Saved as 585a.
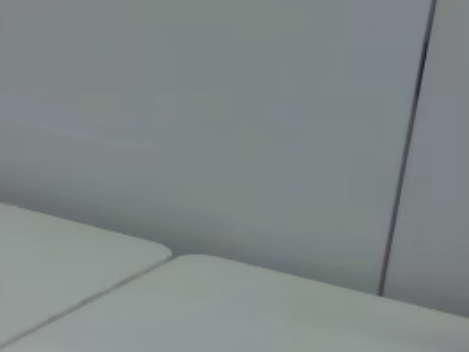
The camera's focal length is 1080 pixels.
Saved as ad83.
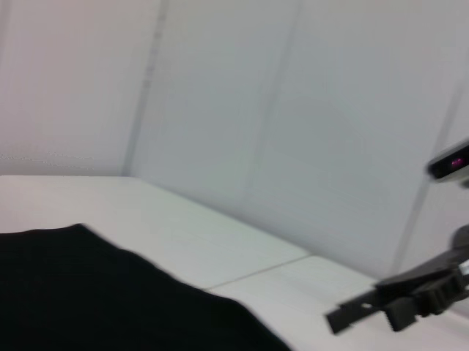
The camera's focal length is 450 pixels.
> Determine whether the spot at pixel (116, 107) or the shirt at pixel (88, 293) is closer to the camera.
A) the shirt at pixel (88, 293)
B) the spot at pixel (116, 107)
A)
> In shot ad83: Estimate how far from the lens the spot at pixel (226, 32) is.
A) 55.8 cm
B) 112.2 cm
B)
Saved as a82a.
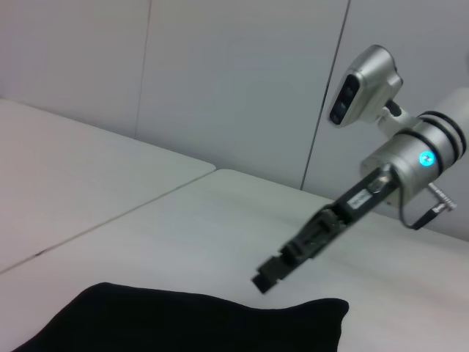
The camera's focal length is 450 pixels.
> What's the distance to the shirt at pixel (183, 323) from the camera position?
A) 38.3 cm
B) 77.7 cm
A)
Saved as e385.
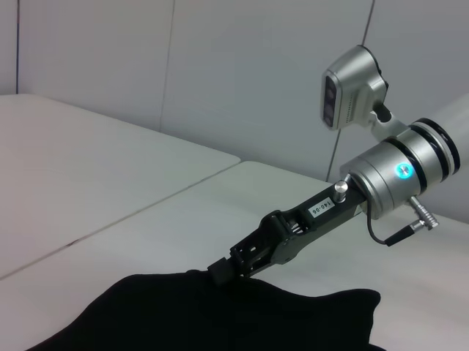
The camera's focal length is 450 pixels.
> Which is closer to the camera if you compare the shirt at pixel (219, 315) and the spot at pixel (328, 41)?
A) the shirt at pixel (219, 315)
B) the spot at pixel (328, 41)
A)
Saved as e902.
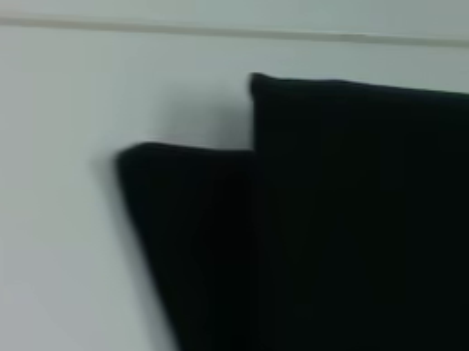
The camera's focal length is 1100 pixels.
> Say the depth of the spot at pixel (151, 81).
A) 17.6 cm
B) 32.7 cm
B)
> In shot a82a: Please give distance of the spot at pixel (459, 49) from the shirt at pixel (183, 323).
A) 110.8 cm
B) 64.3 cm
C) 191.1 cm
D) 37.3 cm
B)
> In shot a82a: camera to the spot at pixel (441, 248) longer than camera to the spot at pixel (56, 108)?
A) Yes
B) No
B)
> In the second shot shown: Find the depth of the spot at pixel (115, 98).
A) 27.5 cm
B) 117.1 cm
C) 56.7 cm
B)
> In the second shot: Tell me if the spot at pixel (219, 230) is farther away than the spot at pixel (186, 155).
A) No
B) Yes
A)
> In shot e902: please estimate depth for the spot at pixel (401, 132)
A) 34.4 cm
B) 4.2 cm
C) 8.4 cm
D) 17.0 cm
A)
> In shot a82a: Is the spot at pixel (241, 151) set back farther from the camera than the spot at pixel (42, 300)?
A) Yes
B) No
A)
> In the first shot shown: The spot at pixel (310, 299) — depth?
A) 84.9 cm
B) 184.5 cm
A)
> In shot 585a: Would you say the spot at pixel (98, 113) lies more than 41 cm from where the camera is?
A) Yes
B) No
A)
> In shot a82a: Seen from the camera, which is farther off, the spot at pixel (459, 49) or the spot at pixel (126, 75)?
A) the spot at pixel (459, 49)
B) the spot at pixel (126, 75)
B)
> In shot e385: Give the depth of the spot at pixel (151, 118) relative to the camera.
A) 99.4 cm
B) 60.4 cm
A)
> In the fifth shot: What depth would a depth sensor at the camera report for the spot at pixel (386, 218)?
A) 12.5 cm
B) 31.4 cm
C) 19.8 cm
B)
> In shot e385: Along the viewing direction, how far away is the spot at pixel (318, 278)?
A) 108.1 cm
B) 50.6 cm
B)
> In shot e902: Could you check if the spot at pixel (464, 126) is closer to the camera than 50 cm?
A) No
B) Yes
B)
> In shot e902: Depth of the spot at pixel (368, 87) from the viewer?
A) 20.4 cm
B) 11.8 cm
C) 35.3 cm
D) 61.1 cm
C)
